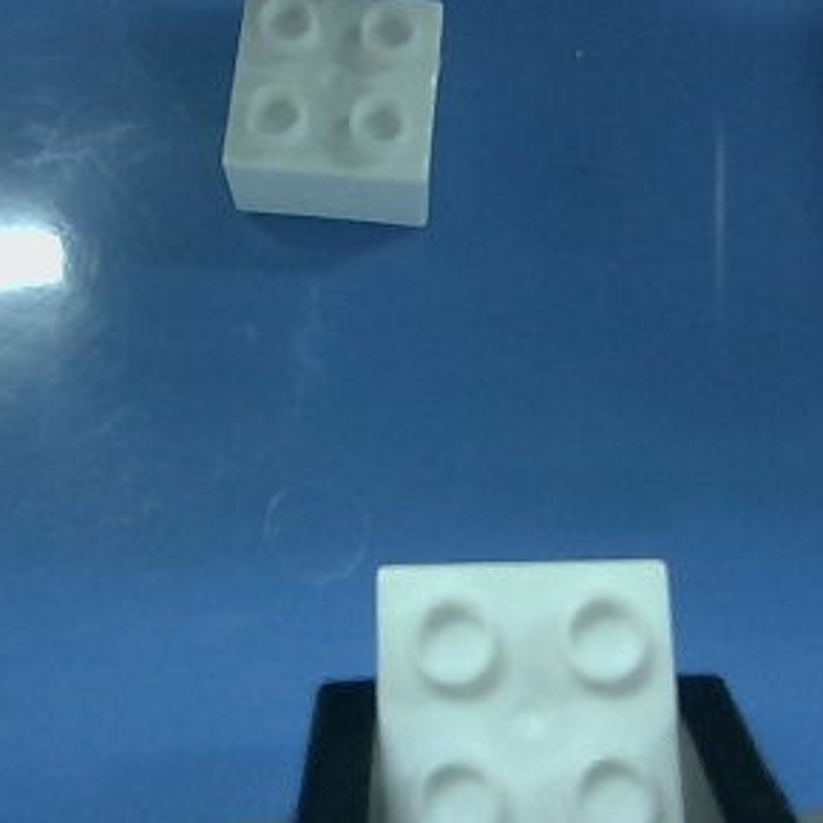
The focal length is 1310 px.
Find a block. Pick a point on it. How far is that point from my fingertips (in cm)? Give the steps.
Where the fingertips would meet: at (523, 771), depth ~ 16.0 cm
Block: at (526, 671), depth ~ 13.6 cm
Forward = object depth - fingertip depth = 13.6 - 16.0 = -2.4 cm
Right of the fingertips ~ -0.1 cm
Down from the fingertips ~ -1.9 cm
Total distance = sqrt(forward**2 + right**2 + down**2) = sqrt((-2.4)**2 + (-0.1)**2 + (-1.9)**2) = 3.1 cm
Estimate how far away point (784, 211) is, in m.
0.22
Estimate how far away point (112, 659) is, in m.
0.20
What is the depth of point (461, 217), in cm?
21.9
